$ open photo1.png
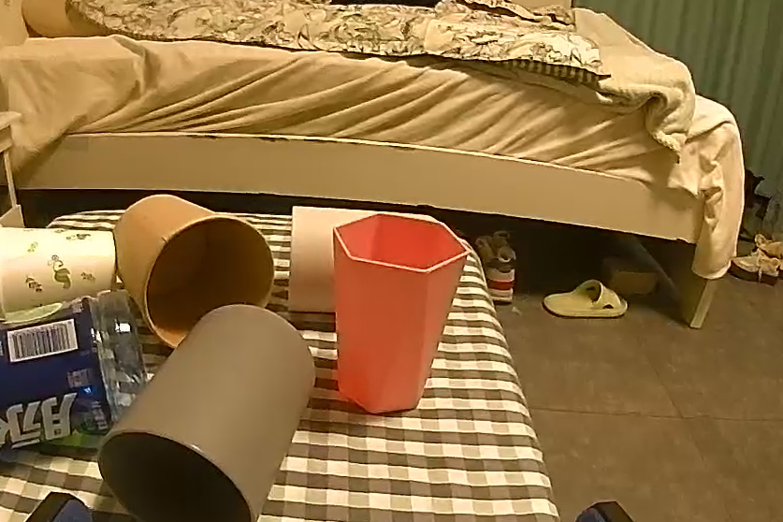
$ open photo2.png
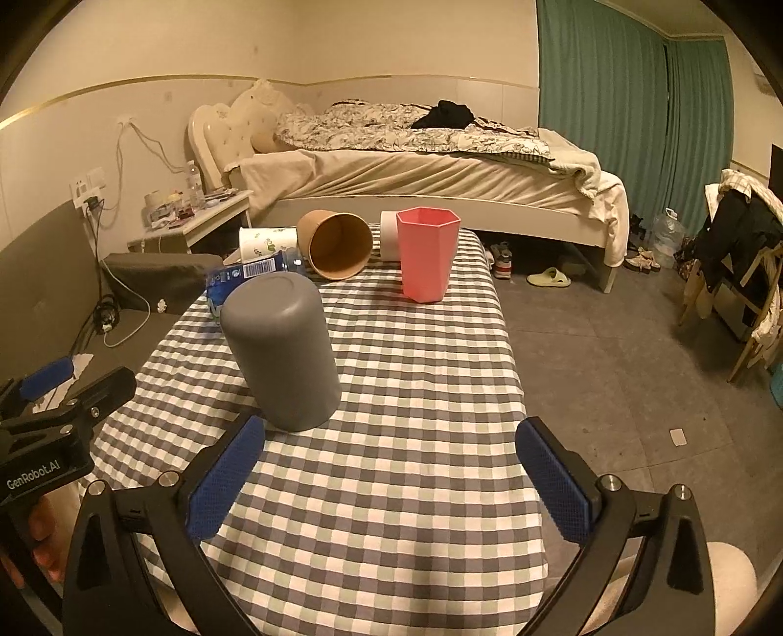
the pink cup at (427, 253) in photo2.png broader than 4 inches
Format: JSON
{"result": false}
